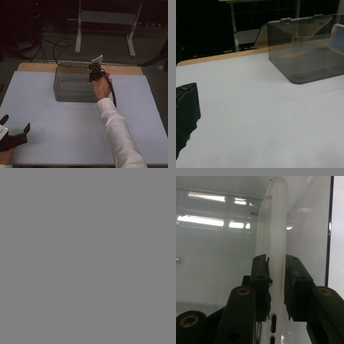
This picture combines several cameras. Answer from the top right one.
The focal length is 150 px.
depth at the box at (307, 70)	12 inches
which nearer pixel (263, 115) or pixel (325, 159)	Pixel (325, 159)
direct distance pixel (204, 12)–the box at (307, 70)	64 inches
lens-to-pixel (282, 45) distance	13 inches
